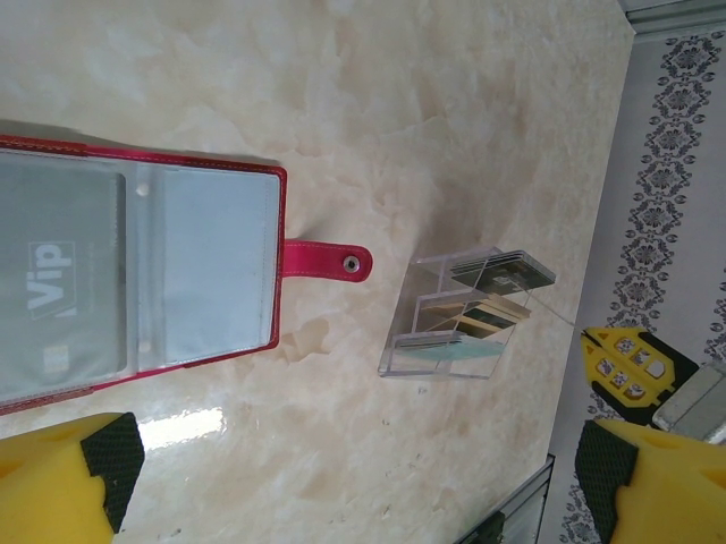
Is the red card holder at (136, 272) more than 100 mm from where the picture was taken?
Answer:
Yes
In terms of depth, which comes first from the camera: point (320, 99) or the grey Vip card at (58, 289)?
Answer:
The grey Vip card at (58, 289)
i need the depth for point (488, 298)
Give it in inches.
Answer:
Around 12.7 in
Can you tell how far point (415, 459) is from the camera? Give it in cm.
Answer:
Around 42.1 cm
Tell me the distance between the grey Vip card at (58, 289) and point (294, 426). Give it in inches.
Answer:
Around 6.8 in
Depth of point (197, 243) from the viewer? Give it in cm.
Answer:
Around 20.9 cm
